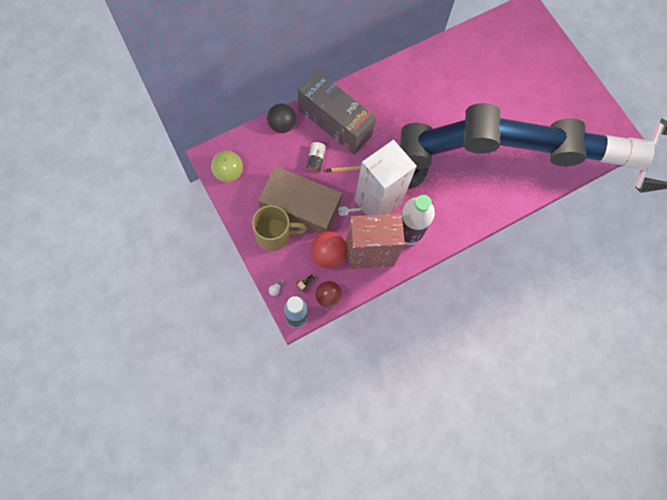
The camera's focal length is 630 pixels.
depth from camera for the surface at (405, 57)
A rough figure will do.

1.5 meters

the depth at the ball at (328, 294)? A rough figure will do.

1.3 meters

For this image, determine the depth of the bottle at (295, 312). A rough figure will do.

1.2 meters

